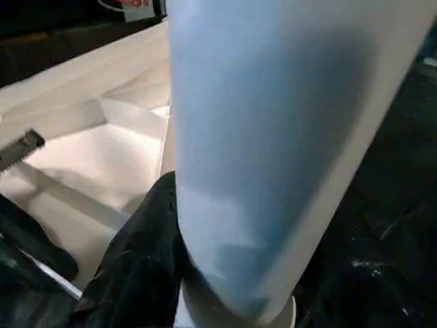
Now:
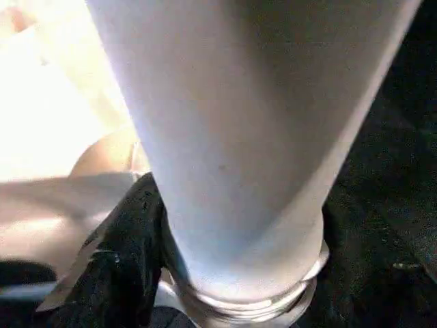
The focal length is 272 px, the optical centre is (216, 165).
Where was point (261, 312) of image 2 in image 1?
out of view
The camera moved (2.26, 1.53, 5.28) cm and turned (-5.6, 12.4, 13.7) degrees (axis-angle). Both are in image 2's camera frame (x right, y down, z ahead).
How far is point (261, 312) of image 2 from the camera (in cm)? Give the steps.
Match in image 1: out of view, so can't triangulate
Depth by eye: about 7.8 cm
